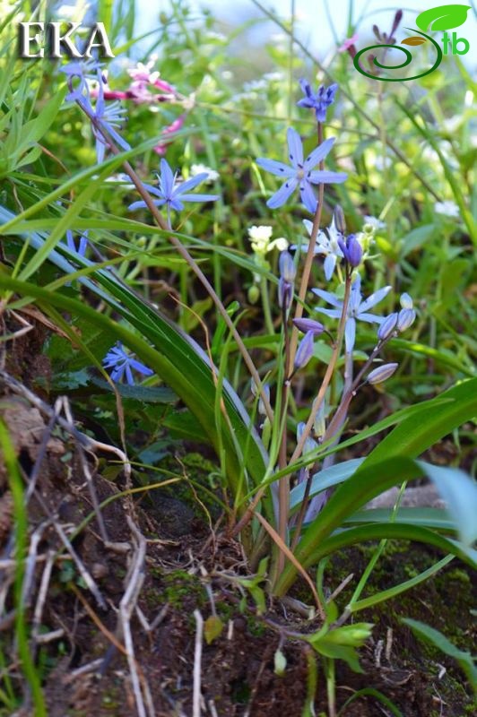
Can you estimate how wide the white flower at (325,246) actually is?
Answer: Around 0.016 metres, I'd say.
Estimate the actual length of the blue star-shaped flower at (175,190).
Answer: Probably 0.023 metres.
What depth does the camera see the green leaf at (406,518) at?
Answer: The camera is 0.344 metres from the green leaf at (406,518).
